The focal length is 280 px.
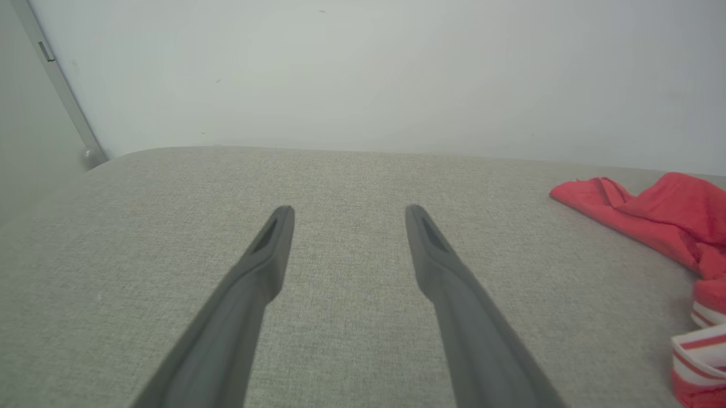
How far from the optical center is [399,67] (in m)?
0.494

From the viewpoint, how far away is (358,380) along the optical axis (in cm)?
15.0

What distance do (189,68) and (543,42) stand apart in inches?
25.20

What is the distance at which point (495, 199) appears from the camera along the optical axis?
0.941ft

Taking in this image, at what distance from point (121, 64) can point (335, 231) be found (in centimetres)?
60.5

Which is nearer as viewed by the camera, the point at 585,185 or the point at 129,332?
the point at 129,332

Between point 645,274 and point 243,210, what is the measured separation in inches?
13.26

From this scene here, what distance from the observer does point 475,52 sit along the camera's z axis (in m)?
0.473

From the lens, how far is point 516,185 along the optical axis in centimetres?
31.3

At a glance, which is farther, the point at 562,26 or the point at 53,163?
the point at 53,163

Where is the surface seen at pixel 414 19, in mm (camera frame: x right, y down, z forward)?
(85, -303, 449)

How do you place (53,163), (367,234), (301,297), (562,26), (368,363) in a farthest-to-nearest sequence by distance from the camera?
(53,163) → (562,26) → (367,234) → (301,297) → (368,363)

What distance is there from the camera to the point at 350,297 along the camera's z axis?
0.189 metres

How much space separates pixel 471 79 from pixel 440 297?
1.713 feet

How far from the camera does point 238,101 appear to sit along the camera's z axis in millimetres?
549

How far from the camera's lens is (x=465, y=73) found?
49.5cm

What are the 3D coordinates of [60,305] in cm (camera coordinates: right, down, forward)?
(-20.6, 7.0, 17.9)

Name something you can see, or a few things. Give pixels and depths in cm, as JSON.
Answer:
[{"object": "pale wall", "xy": [362, 64], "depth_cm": 49.6}]
